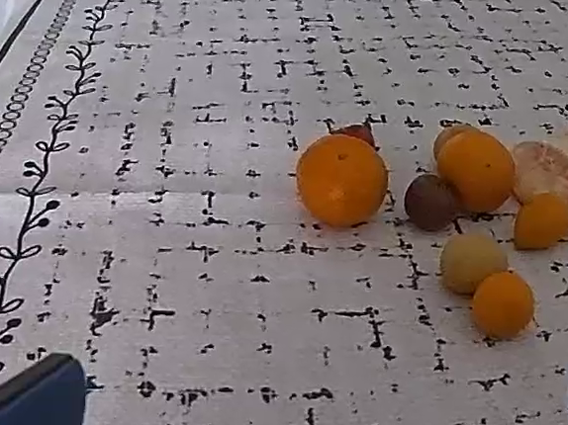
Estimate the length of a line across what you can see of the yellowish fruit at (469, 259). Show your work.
Actual span ~ 2.8 cm
Edges: (441, 279), (496, 241)
Span in pixels = sqrt((496 - 441)**2 + (279 - 241)**2) = 67 px
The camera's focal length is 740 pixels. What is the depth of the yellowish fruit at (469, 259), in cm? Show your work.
Distance = focal length * actual span / span in pixels = 740 * 2.8 / 67 = 30.9 cm
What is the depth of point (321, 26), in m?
0.527
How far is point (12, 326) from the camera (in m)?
0.270
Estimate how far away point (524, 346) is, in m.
0.280
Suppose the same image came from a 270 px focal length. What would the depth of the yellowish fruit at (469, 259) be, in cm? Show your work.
Distance = focal length * actual span / span in pixels = 270 * 2.8 / 67 = 11.3 cm
